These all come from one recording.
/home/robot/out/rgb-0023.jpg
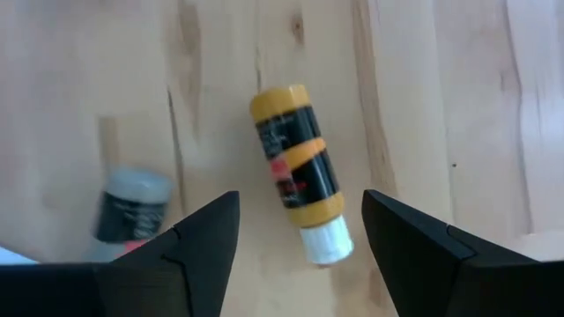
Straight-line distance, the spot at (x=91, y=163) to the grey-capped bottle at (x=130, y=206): 0.053 m.
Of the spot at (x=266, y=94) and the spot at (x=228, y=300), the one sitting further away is the spot at (x=228, y=300).
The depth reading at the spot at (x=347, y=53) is 0.184 m.
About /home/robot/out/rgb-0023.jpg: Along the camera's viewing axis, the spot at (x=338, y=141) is 0.184 m out.
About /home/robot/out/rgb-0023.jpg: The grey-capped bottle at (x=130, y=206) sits 0.143 m from the camera.
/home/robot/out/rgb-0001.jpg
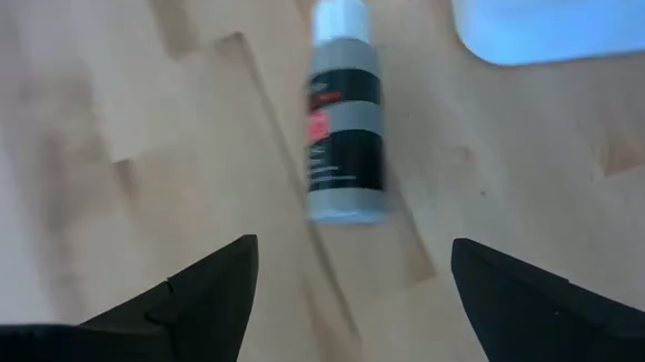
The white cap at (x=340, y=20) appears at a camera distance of 0.160 m.
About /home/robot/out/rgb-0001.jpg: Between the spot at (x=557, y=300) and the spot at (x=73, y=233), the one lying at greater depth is the spot at (x=73, y=233).
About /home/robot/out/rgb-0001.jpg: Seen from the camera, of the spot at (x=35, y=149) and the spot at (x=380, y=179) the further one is the spot at (x=35, y=149).
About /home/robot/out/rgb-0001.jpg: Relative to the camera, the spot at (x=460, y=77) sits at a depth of 0.179 m.
